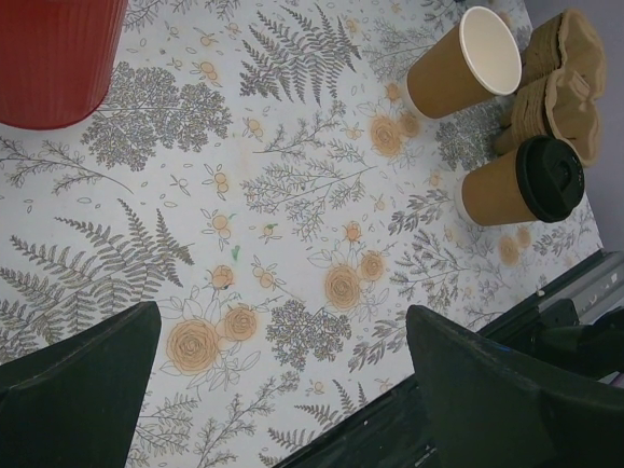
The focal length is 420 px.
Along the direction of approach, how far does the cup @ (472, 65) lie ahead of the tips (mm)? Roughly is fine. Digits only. 298
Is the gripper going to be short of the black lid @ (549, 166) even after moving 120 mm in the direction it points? yes
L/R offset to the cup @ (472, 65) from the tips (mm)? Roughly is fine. right 168
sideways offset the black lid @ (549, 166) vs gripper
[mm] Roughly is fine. right 248
